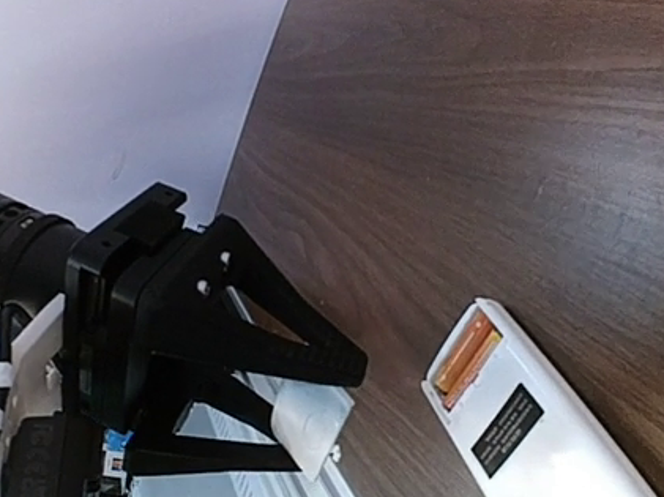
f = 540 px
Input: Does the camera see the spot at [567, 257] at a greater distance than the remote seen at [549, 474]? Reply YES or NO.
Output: YES
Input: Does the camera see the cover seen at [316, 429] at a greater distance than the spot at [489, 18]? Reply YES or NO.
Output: NO
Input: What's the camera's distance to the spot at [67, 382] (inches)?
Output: 6.6 inches
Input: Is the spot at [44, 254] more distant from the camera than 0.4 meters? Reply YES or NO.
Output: NO
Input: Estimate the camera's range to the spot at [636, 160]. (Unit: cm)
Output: 18.3 centimeters
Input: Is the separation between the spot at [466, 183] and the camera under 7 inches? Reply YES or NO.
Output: NO
